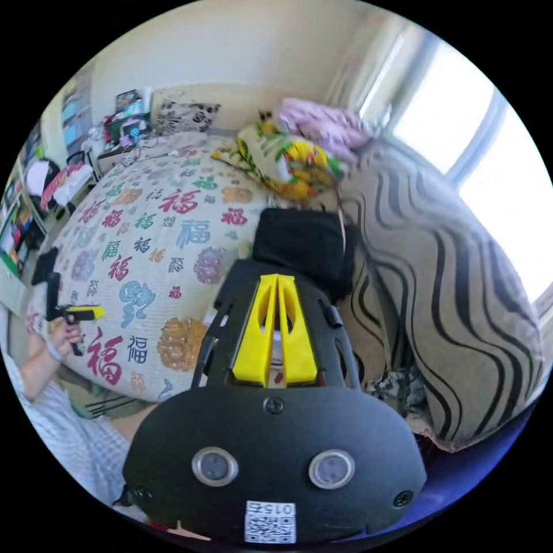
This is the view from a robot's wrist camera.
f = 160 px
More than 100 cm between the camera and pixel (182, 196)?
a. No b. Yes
a.
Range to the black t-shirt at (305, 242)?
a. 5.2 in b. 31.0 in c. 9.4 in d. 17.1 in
d.
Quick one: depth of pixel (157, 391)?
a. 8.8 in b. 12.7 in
b.
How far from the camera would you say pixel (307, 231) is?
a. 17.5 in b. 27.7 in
a.
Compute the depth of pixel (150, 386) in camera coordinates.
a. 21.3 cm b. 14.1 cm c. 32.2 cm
c.
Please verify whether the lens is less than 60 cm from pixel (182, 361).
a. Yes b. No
a.
